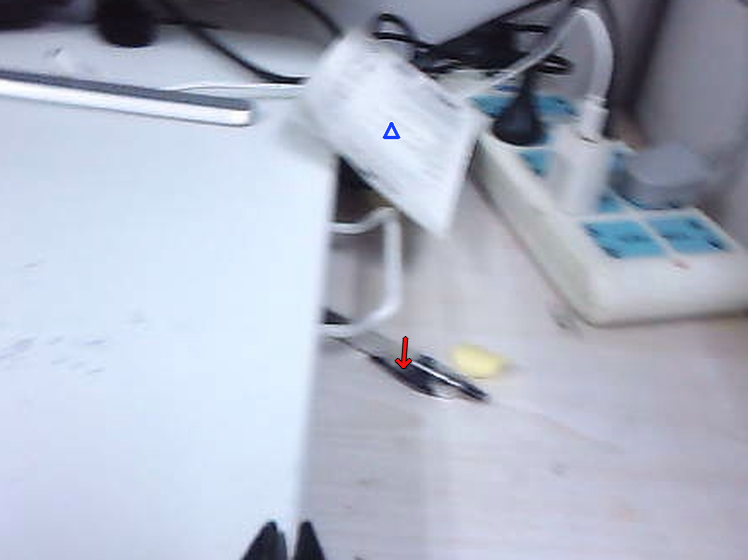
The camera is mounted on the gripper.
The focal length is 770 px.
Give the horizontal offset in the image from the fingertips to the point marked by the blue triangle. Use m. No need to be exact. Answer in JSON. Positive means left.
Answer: {"left_m": -0.02}
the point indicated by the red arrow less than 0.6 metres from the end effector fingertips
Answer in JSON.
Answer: {"result": true}
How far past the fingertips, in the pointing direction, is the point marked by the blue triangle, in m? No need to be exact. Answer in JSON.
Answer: {"result_m": 0.34}
